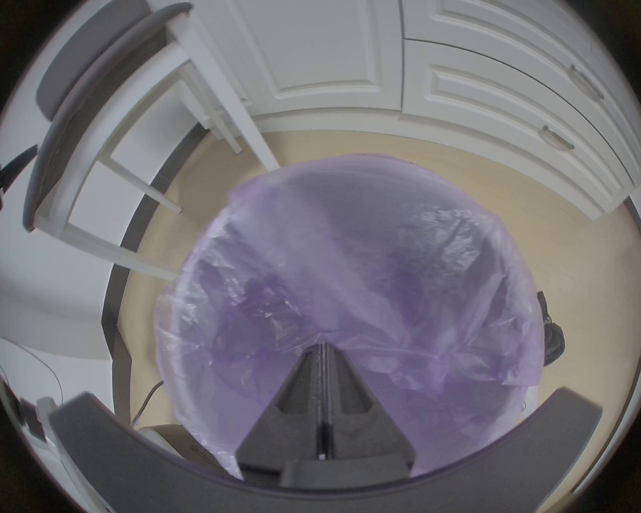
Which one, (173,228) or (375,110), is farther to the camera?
(173,228)

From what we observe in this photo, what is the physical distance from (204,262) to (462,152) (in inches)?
23.45

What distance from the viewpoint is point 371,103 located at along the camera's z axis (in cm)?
33.3

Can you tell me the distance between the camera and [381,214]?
10.3 cm

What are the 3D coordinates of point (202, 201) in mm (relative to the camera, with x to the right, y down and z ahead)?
(-423, -199, 531)

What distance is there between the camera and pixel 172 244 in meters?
0.51

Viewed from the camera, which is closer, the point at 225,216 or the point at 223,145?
the point at 225,216

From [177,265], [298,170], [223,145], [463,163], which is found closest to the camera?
[298,170]

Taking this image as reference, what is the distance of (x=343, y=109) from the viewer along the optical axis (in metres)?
0.39

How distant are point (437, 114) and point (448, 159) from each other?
11.8cm

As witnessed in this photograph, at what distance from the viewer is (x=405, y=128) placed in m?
0.37

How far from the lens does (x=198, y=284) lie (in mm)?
112

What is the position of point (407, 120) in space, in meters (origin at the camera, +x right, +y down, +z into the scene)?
(0.224, -0.348, 0.342)

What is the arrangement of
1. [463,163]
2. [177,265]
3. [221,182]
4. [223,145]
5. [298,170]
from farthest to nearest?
[223,145]
[221,182]
[177,265]
[463,163]
[298,170]

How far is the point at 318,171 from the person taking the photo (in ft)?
0.32

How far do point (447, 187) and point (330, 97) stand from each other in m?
0.47

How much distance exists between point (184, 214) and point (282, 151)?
17.09 inches

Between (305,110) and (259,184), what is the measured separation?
0.50 meters

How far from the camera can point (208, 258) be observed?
11.9 cm

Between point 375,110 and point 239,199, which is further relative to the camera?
point 375,110

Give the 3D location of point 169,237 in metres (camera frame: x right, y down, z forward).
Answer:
(-0.571, -0.072, 0.526)

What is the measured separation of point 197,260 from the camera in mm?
115

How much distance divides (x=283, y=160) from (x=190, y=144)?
700mm
